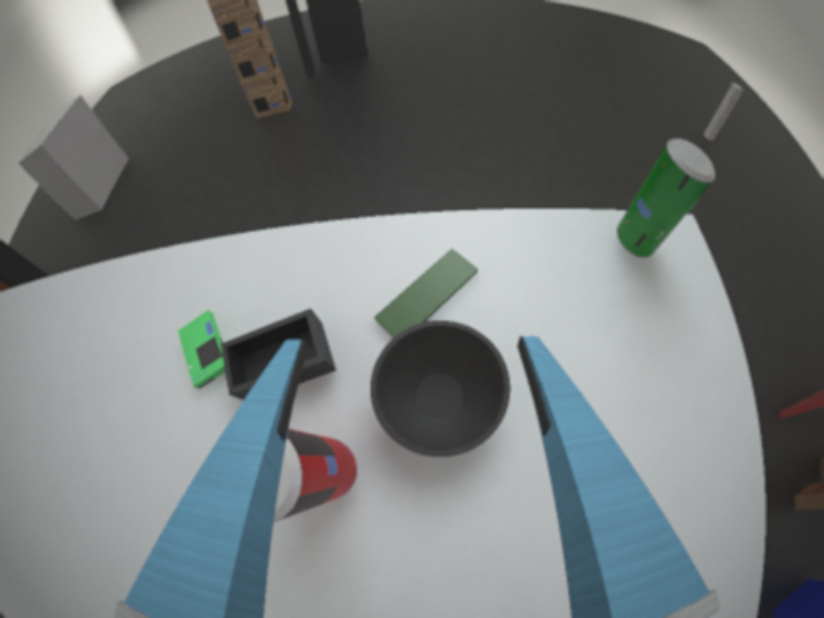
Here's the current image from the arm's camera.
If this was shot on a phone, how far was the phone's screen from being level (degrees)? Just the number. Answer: 24
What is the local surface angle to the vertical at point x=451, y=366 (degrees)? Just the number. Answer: 57
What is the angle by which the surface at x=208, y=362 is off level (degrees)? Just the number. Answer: 1
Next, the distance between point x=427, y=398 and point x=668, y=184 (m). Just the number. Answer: 0.283
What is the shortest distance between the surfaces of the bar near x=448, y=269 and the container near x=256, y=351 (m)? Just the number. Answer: 0.047
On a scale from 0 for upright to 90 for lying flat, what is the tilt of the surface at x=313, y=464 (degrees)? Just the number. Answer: 0
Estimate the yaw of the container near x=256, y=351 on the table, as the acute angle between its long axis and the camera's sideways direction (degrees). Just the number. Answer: 21
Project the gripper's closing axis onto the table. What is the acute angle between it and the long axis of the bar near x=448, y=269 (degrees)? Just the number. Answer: 43
